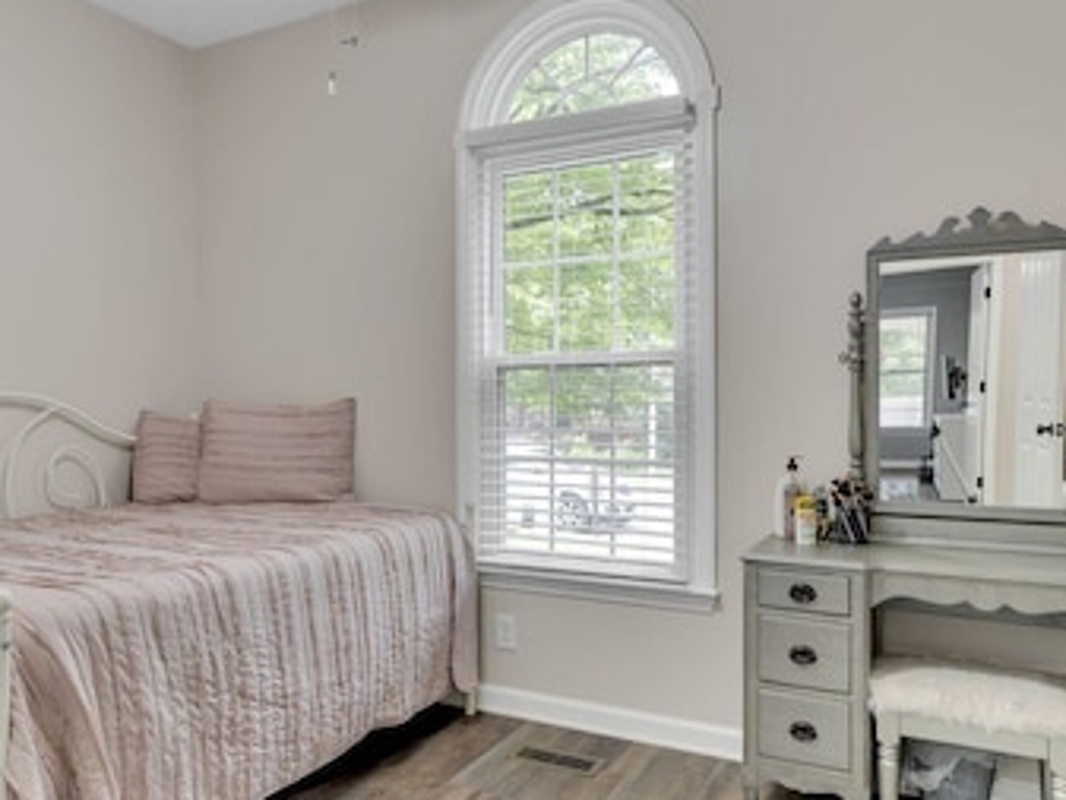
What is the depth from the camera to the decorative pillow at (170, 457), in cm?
359.2
